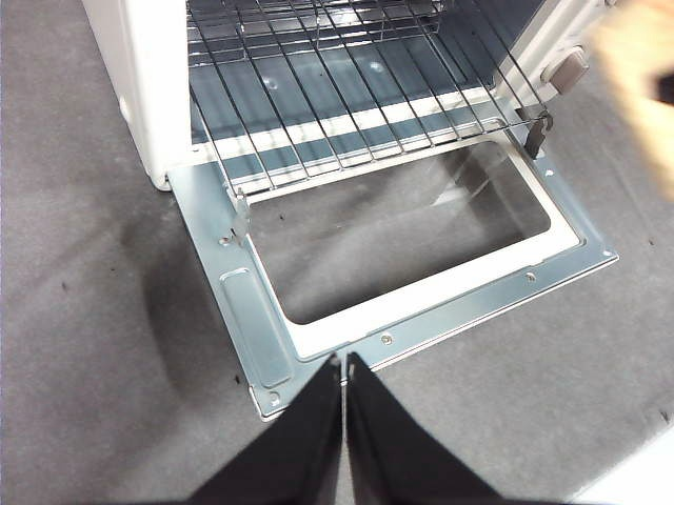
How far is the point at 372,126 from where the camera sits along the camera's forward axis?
0.362m

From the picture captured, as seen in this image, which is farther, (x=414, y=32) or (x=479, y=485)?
(x=414, y=32)

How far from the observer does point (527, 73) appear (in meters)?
0.400

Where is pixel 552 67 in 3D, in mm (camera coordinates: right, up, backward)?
(172, 154, -398)

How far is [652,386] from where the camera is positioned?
37.6cm

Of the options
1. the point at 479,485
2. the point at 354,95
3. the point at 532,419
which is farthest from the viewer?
the point at 354,95

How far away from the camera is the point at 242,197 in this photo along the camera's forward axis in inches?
10.77

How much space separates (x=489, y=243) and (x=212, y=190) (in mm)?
226

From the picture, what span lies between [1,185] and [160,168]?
0.374 ft

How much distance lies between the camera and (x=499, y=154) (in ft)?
1.442

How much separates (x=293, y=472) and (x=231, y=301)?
21.0 centimetres

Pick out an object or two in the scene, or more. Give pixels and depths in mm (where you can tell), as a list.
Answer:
- open door (254, 336): 267 mm
- bread (640, 74)

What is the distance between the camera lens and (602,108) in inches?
20.47

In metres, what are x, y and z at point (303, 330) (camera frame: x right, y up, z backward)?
(-0.024, -0.046, -0.279)

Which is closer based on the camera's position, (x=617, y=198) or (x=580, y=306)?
(x=580, y=306)

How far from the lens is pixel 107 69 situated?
340 mm

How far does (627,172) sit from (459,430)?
1.088ft

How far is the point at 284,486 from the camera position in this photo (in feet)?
0.221
